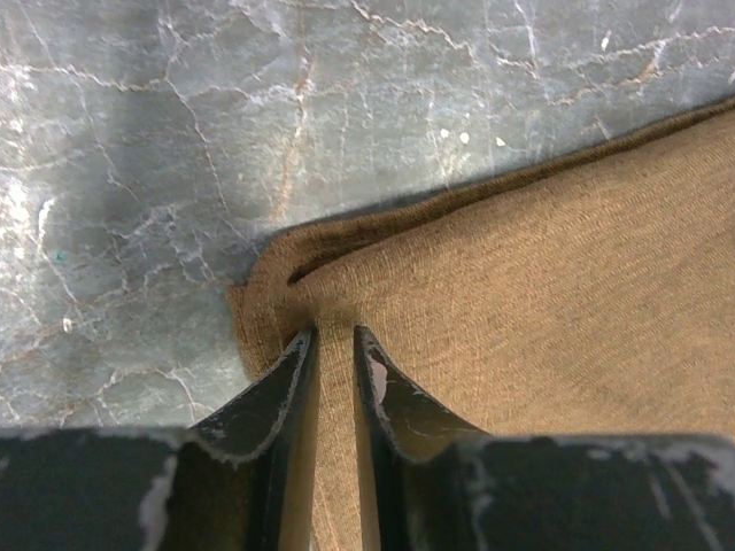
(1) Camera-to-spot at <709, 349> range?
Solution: 254mm
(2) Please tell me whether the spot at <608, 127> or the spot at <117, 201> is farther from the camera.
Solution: The spot at <608, 127>
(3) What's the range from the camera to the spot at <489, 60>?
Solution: 144mm
